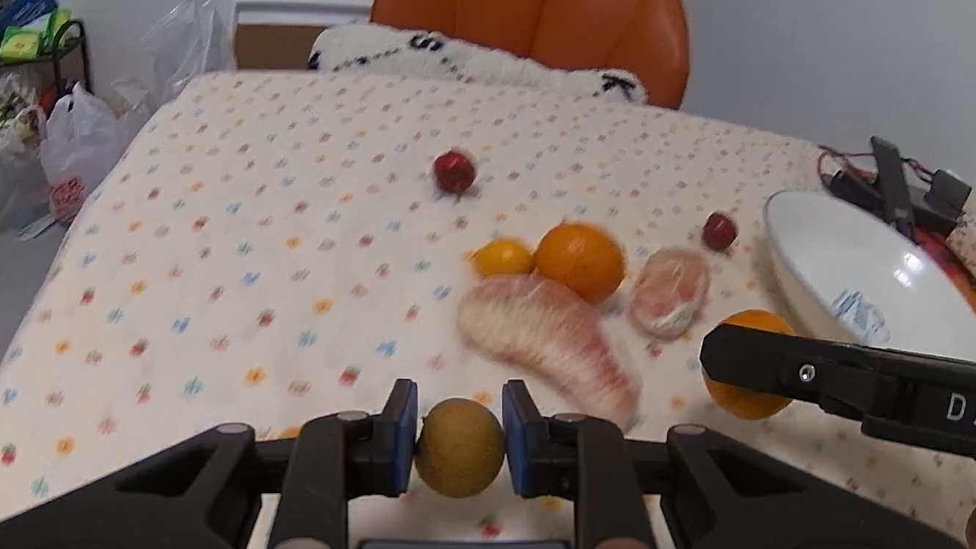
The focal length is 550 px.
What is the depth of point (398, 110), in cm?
41.3
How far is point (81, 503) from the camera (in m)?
0.058
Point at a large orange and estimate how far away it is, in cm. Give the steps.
Location: (578, 257)
Opposite edges: (544, 236), (621, 281)
Size in pixels = √((621 - 544)² + (281 - 236)²) = 89 px
Real size ≈ 4.2 cm
Depth = focal length × real size / size in pixels = 550 × 4.2 / 89 = 26.0 cm
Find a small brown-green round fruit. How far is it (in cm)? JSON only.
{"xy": [460, 447], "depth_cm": 12.9}
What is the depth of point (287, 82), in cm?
42.8
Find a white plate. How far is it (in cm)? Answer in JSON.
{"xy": [852, 277], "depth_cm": 33.1}
